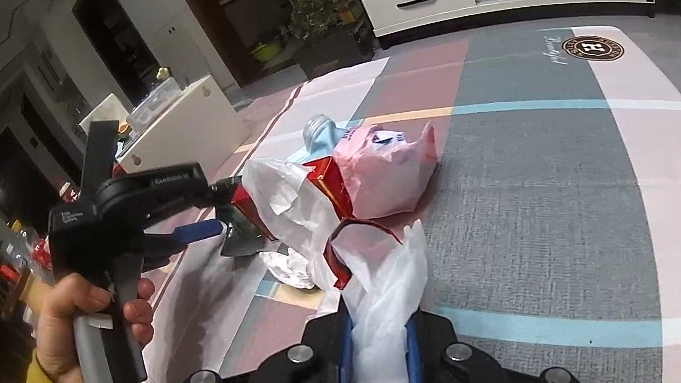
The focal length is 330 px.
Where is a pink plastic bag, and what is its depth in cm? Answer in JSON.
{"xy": [386, 172], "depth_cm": 20.0}
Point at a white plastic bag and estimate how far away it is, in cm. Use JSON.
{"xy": [384, 376], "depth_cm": 8.7}
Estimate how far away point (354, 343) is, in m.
0.093
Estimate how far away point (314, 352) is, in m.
0.073
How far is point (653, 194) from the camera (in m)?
0.162
